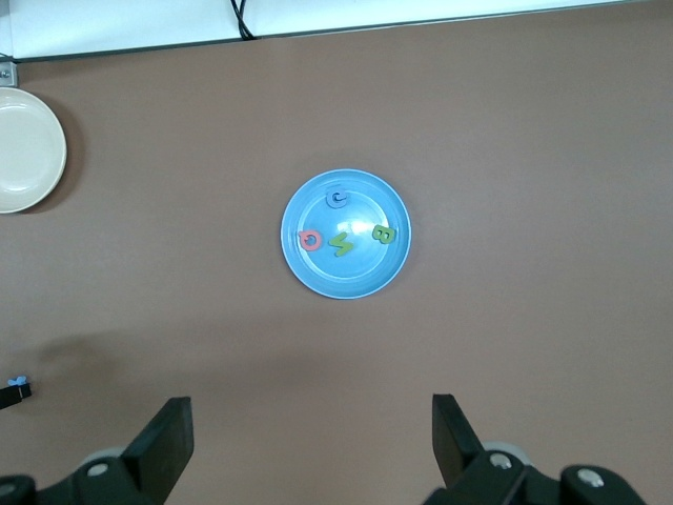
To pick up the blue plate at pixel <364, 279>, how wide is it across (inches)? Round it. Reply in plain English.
To fit around the blue plate at pixel <364, 279>, the fingers should spread 8 inches.
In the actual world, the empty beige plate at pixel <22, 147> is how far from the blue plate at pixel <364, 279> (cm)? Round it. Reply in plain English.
The straight-line distance between the empty beige plate at pixel <22, 147> and the blue plate at pixel <364, 279> is 60 centimeters.
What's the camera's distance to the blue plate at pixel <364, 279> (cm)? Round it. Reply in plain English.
The camera sees the blue plate at pixel <364, 279> at a depth of 63 centimeters.
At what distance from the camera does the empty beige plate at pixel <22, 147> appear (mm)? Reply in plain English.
Measured from the camera, the empty beige plate at pixel <22, 147> is 661 millimeters away.
